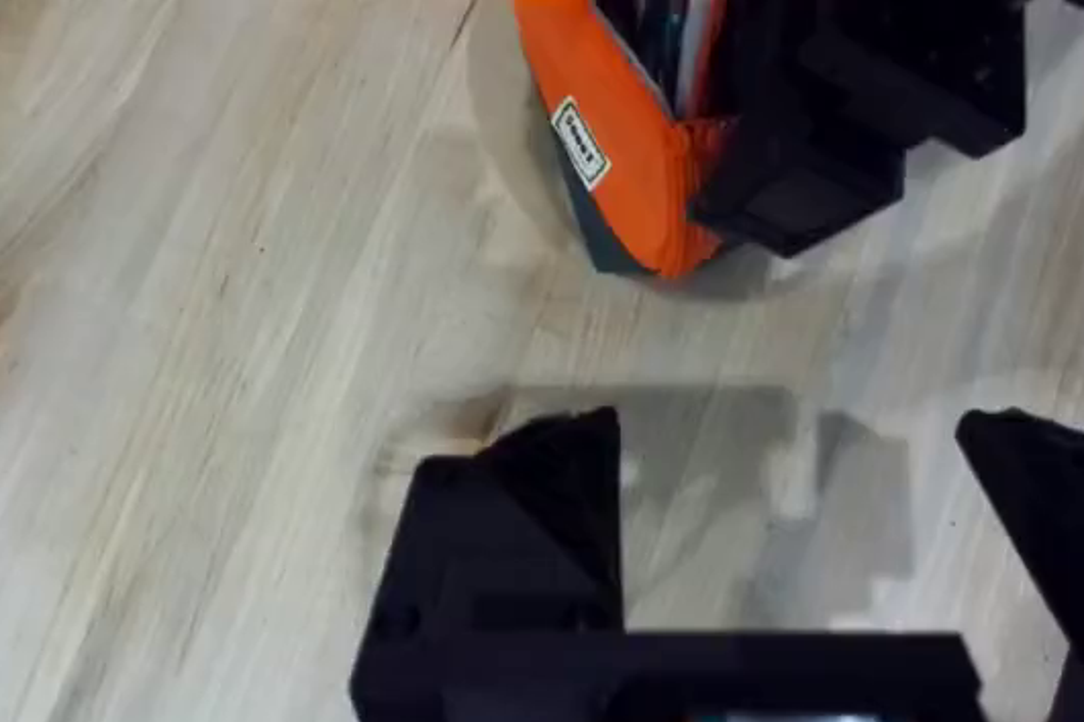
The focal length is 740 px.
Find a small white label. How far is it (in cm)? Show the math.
Location: (590, 162)
Opposite edges: (558, 106), (601, 180)
Size in pixels = √((601 − 558)² + (180 − 106)²) = 86 px
Actual size ≈ 3.9 cm
Depth = focal length × actual size / size in pixels = 740 × 3.9 / 86 = 33.6 cm
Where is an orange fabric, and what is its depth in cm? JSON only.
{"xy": [662, 151], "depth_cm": 28.4}
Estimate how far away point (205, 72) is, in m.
0.371
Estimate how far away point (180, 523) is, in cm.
34.4
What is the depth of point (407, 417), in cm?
35.2
